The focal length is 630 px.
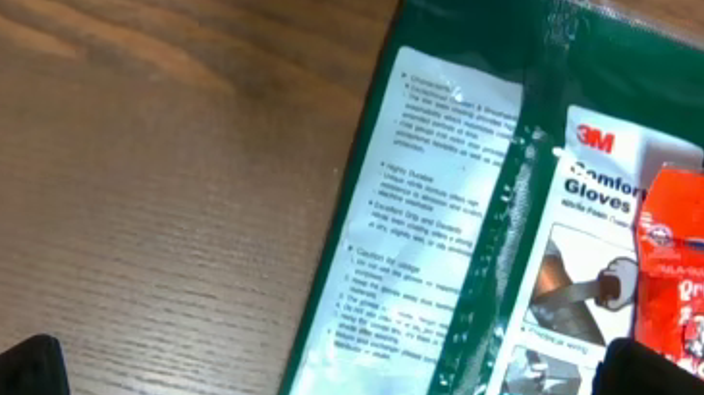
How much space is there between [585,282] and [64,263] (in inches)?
7.78

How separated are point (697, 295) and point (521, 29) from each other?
0.385 ft

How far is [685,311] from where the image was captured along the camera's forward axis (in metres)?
0.232

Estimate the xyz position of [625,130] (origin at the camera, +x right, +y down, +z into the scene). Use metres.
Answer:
(0.107, -0.027, 0.250)

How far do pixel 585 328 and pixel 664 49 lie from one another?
118 millimetres

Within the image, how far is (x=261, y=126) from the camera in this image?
0.244 m

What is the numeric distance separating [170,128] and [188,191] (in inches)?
1.01

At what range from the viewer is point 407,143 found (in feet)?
0.786

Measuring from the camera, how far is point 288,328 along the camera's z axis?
248 mm

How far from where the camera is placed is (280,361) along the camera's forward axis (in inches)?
9.79

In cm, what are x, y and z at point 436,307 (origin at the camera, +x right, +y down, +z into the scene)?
(3.1, 4.1, 24.0)

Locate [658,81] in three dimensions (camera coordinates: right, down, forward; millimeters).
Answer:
(123, -47, 255)

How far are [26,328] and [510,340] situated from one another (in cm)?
18.4

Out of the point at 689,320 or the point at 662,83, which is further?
the point at 662,83

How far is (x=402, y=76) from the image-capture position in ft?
0.792

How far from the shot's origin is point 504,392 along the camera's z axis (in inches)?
9.46

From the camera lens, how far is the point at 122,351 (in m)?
0.242

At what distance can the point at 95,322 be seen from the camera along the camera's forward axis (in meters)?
0.240

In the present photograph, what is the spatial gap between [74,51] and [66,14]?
1.5 centimetres
